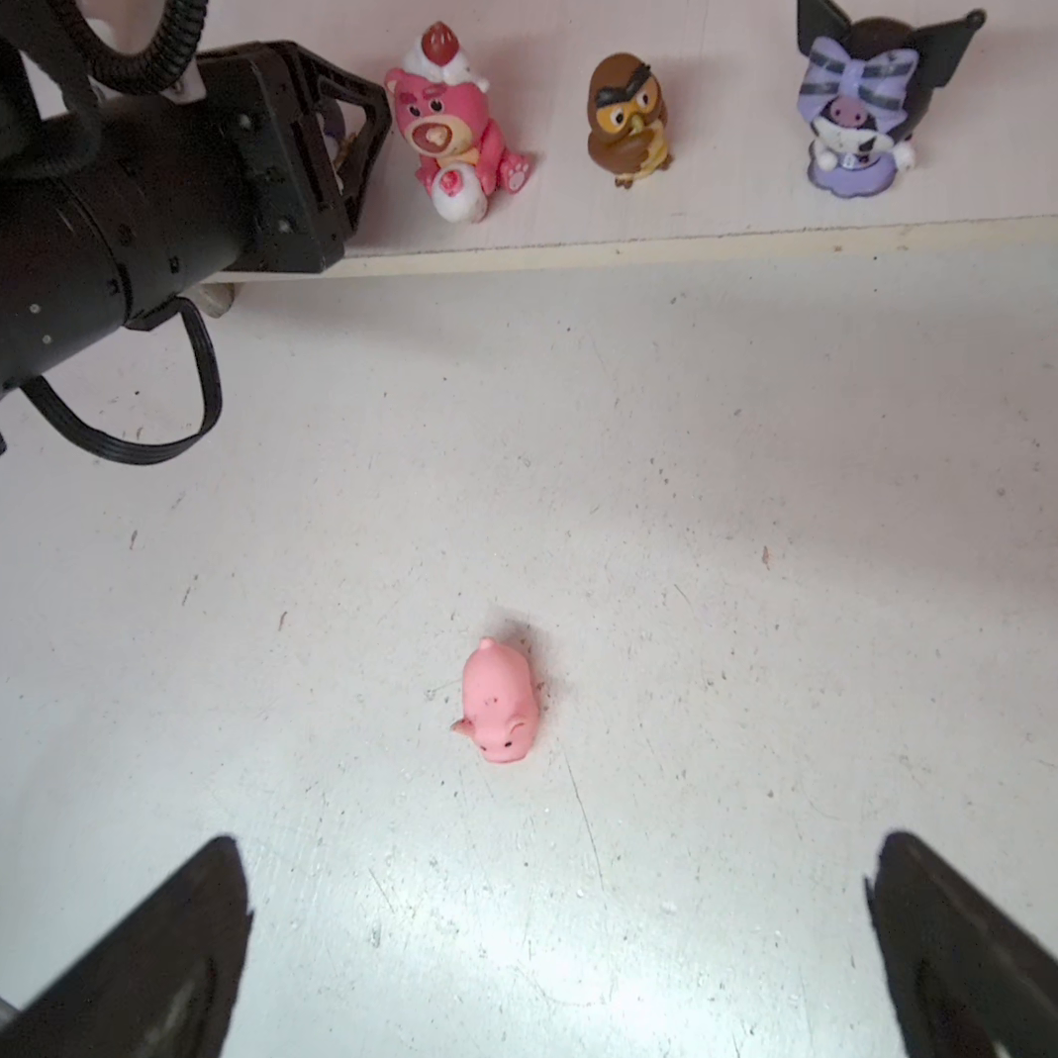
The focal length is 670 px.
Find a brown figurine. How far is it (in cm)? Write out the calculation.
Position in the image: (630, 150)
Endpoints: (590, 124), (666, 115)
Apparent size = sqrt((666 - 590)**2 + (124 - 115)**2) = 77 px
Actual size ~ 2.9 cm
Distance = focal length * actual size / apparent size = 670 * 2.9 / 77 = 25.2 cm
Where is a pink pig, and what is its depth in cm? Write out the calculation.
Position in the image: (499, 686)
Endpoints: (462, 694), (539, 710)
Apparent size = sqrt((539 - 462)**2 + (710 - 694)**2) = 79 px
Actual size ~ 3.4 cm
Distance = focal length * actual size / apparent size = 670 * 3.4 / 79 = 28.8 cm
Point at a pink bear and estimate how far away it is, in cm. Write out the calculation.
Position in the image: (439, 96)
Endpoints: (411, 146), (488, 105)
Apparent size = sqrt((488 - 411)**2 + (146 - 105)**2) = 87 px
Actual size ~ 3.4 cm
Distance = focal length * actual size / apparent size = 670 * 3.4 / 87 = 26.2 cm
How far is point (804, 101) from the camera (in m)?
0.206
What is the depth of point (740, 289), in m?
0.322
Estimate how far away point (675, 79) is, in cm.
28.1
